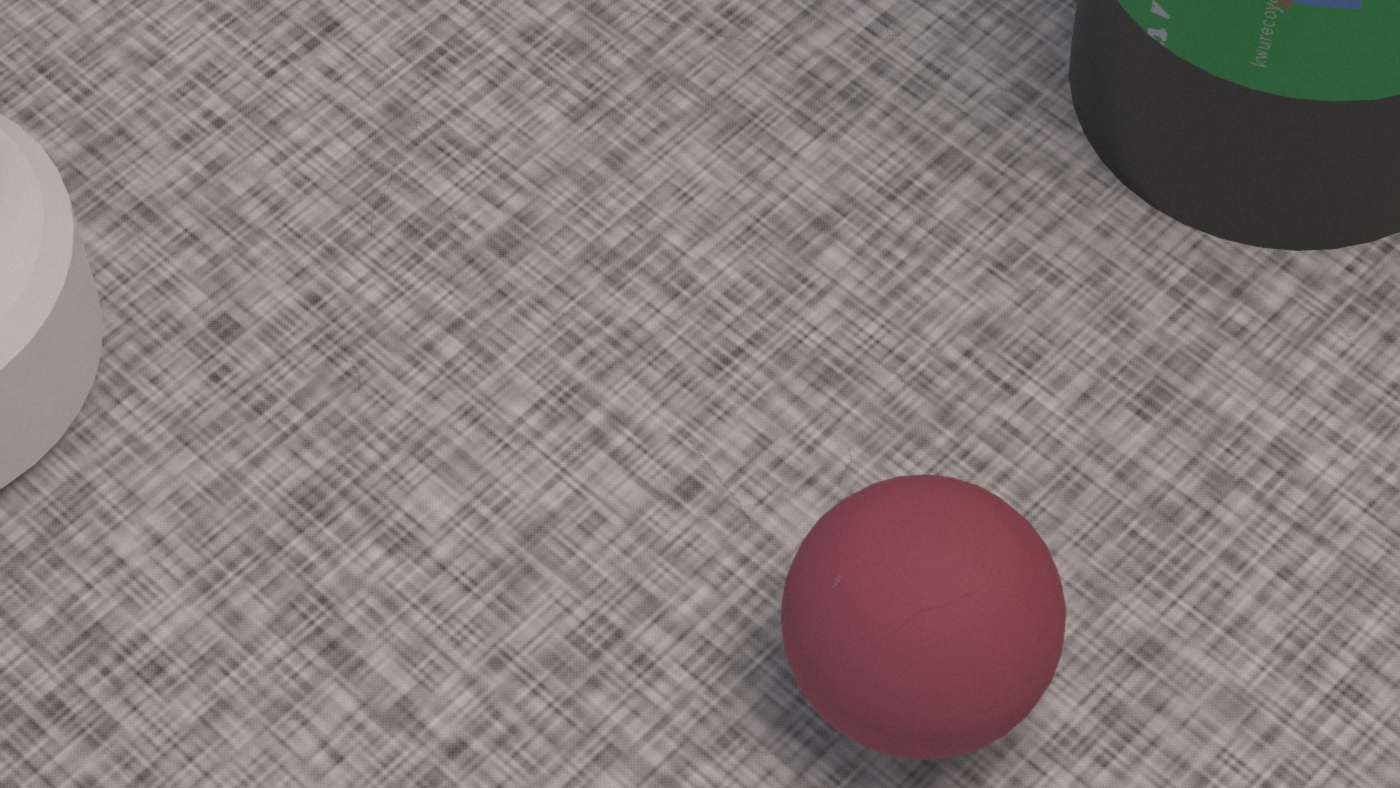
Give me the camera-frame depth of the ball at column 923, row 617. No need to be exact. Around 44 cm.
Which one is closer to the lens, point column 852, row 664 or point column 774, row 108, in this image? Point column 852, row 664.
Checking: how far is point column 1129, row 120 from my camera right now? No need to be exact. Around 52 cm.
